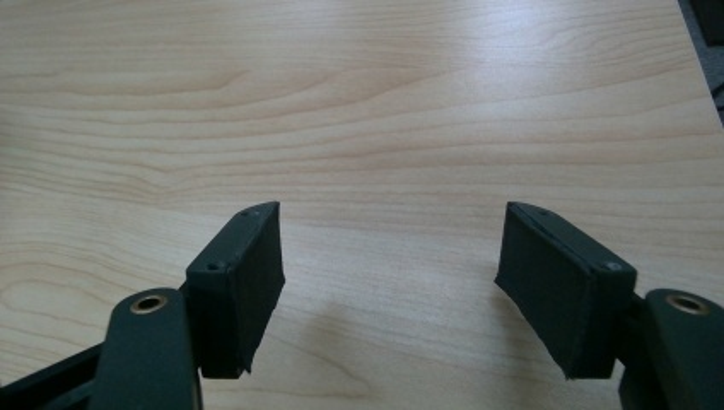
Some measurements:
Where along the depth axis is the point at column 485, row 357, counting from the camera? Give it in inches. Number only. 4.1
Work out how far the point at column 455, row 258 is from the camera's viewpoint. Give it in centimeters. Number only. 12.0
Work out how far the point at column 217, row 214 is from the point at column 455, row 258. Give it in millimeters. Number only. 93
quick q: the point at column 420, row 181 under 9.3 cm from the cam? No.
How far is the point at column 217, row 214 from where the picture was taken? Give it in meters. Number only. 0.148
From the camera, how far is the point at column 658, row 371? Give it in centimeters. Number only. 5.2
